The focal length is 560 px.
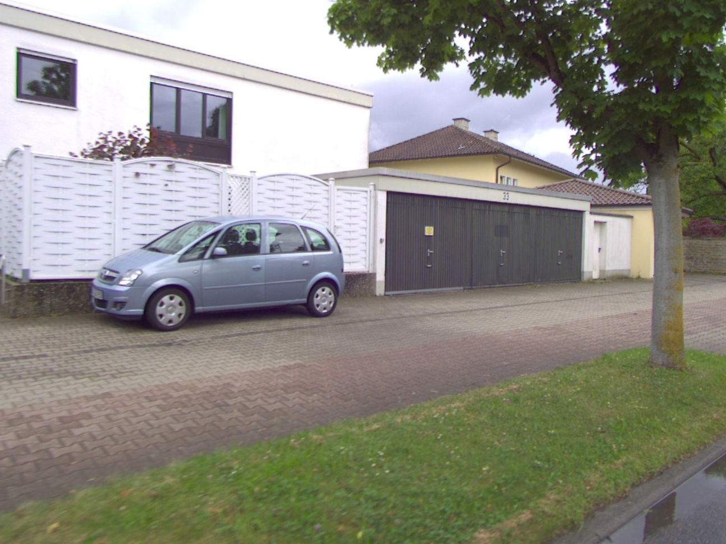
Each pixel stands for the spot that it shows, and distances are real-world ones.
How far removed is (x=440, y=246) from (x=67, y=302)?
8623 millimetres

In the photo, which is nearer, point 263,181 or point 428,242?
point 263,181

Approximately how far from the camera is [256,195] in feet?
35.2

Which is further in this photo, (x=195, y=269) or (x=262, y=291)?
(x=262, y=291)

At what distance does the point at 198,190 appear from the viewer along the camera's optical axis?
985 cm

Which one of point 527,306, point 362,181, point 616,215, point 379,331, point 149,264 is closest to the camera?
point 149,264

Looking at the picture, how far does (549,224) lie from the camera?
17.4 meters

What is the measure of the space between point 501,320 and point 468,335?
1774 millimetres

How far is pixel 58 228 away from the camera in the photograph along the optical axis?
8.39 metres

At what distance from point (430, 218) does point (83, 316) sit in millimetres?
8295

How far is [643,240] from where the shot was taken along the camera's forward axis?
69.3 ft

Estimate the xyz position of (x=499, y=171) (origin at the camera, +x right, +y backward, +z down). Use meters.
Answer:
(7.86, -32.21, -5.59)

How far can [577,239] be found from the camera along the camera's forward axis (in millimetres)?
18573

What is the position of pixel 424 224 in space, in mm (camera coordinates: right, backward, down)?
(1510, -13650, -1106)

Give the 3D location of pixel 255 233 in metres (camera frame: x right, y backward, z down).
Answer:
(-1.69, -8.76, -0.59)

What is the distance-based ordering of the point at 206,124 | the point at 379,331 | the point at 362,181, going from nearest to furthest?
1. the point at 379,331
2. the point at 362,181
3. the point at 206,124

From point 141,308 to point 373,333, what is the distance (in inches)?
125

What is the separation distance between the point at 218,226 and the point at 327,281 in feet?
6.92

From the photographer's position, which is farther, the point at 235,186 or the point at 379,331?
the point at 235,186

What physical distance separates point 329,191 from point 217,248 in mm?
3174

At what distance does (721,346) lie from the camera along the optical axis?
26.8 ft

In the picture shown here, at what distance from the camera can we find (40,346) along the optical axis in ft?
20.8

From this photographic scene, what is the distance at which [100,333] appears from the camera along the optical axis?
7.18 m
